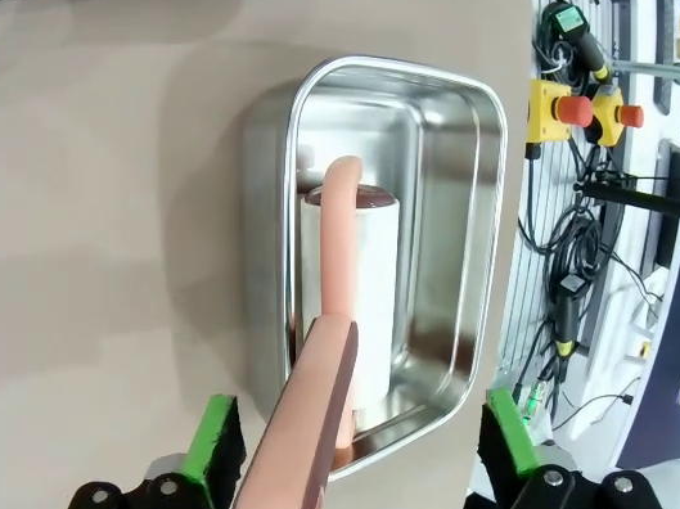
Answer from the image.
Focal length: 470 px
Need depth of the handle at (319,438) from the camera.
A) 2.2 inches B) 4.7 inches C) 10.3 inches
B)
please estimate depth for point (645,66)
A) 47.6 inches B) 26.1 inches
B)
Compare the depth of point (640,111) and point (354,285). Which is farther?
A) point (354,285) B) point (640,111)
B)
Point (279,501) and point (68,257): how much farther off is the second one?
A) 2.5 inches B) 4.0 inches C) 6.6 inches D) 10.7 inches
A)
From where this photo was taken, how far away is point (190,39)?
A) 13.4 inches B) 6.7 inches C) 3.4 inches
B)
